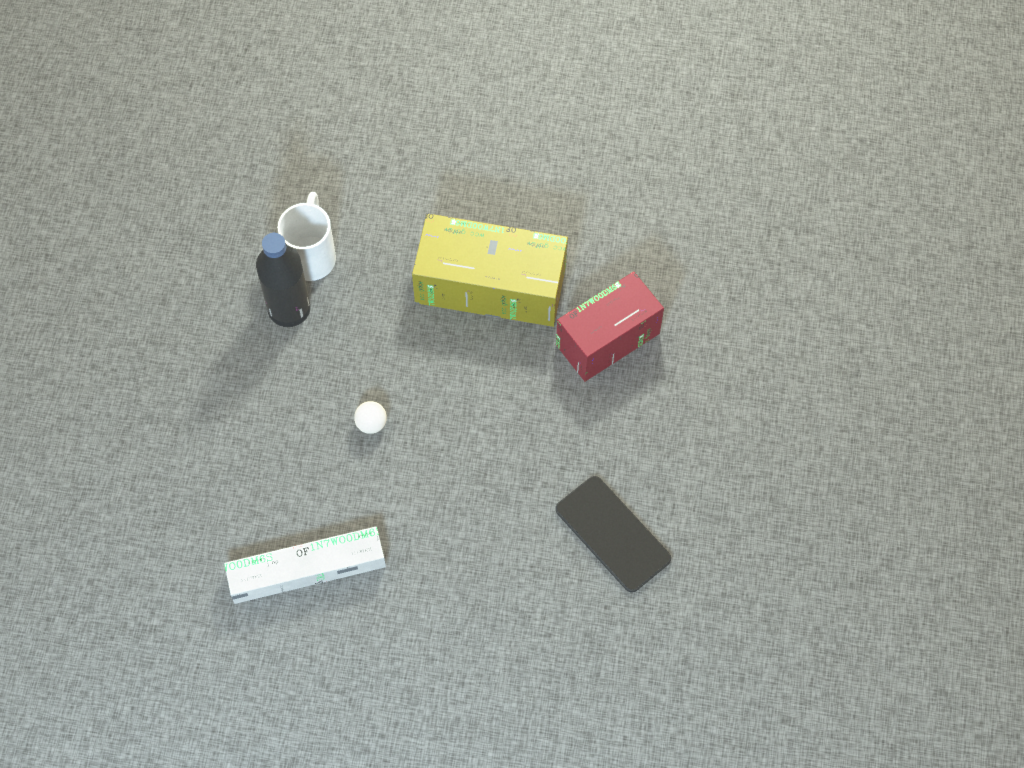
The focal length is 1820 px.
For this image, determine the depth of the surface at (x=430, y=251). around 8.0 feet
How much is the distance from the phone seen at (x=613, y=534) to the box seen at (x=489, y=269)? around 1.3 feet
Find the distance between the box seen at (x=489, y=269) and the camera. around 8.0 feet
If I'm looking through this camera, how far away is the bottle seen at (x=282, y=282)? around 7.8 feet
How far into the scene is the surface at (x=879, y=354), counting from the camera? around 8.1 feet
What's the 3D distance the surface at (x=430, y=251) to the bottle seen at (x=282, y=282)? around 0.7 feet
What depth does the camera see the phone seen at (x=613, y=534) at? around 7.7 feet
